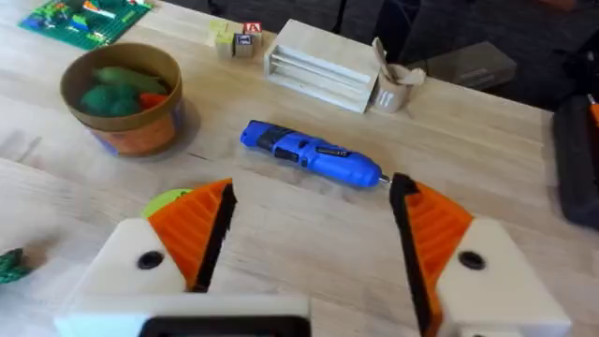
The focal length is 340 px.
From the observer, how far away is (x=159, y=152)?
49.6cm

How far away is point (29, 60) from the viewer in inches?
22.33

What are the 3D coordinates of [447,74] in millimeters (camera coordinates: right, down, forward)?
(675, -420, 1608)

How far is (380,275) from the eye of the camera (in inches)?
17.24

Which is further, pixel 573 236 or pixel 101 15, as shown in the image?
pixel 101 15

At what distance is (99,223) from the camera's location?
0.435 m

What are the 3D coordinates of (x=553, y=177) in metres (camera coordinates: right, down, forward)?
(0.400, 0.022, 0.548)

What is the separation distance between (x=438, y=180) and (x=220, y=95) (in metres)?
0.373

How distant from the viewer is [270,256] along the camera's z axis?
0.436m

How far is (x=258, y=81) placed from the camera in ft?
1.943

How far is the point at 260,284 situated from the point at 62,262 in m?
0.236

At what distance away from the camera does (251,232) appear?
1.475 ft

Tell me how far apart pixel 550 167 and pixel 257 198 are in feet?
1.561

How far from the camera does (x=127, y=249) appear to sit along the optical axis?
120 millimetres

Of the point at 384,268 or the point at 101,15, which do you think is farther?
the point at 101,15

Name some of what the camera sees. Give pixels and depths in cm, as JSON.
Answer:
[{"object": "bucket", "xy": [121, 98], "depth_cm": 42.0}, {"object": "screwdriver", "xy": [311, 154], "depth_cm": 47.3}]

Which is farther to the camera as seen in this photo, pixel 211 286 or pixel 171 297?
pixel 211 286

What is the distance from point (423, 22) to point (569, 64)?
2.560 feet
